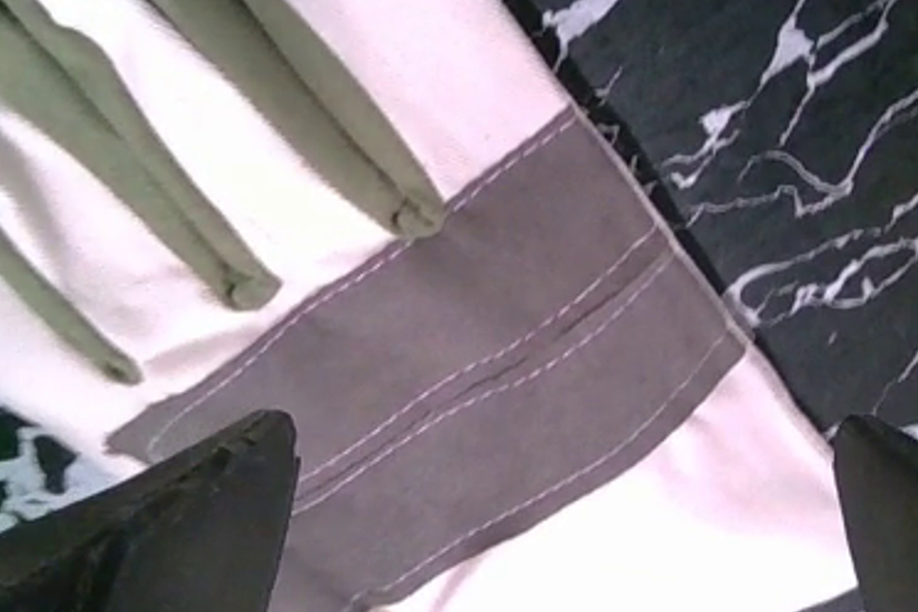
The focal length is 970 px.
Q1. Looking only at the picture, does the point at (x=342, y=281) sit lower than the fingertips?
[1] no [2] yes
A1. [1]

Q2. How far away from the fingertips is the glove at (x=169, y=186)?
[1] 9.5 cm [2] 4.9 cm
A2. [1]

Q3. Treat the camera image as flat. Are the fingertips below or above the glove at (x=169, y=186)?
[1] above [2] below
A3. [2]

